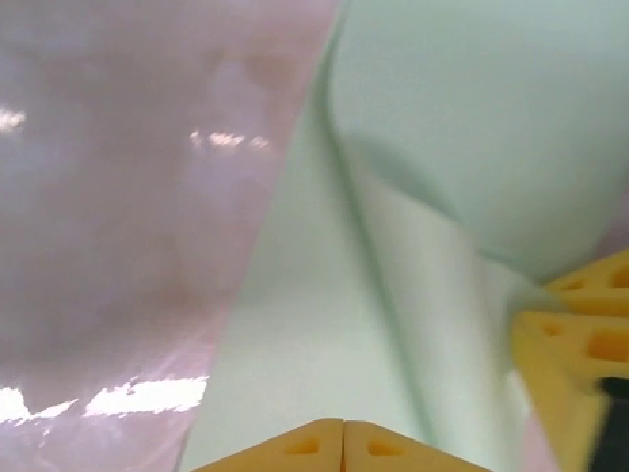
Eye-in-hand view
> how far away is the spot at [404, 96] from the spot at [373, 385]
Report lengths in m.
0.072 metres.
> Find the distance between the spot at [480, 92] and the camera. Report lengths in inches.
5.0 inches.
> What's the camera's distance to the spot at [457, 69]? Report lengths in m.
0.125 metres.
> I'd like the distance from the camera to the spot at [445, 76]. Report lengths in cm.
12.4 centimetres.
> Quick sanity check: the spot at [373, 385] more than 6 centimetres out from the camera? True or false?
True.
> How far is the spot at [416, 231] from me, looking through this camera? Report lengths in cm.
12.9 centimetres.
